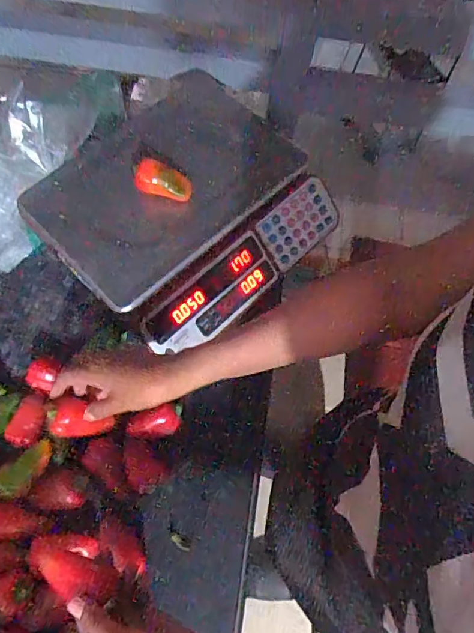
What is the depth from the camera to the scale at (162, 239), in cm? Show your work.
Edges: (106, 132), (273, 306)
True size parallel to the image plane ≈ 33.1 cm
Apparent size = √((273 - 106)² + (306 - 132)²) = 241 px
Focal length ≈ 450 px
Depth = focal length · true size / apparent size = 450 · 33.1 / 241 = 61.8 cm
